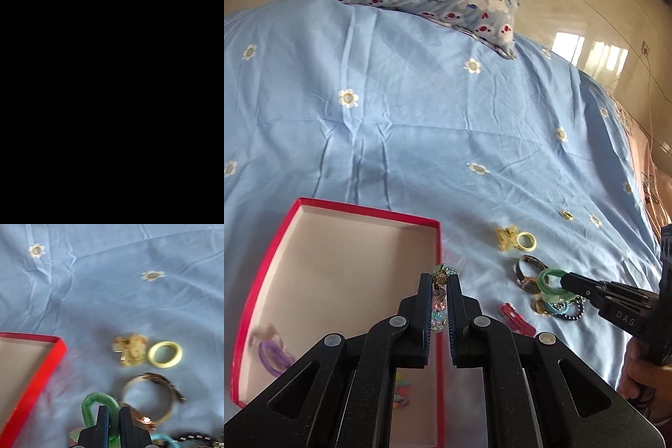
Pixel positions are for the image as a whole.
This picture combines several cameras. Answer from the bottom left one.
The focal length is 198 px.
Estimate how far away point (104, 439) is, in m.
0.089
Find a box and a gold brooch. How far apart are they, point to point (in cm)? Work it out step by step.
Box: pixel (27, 336), depth ~ 32.7 cm
Gold brooch: pixel (130, 349), depth ~ 23.1 cm
Difference in the image plane ~ 17.4 cm
Depth difference = 32.7 - 23.1 = 9.6 cm
Straight-line distance = sqrt(difference in the image plane**2 + depth difference**2) = sqrt(17.4**2 + 9.6**2) = 19.9 cm
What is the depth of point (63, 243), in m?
0.443
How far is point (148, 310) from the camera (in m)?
0.271
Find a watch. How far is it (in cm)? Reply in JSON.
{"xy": [153, 397], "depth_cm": 20.2}
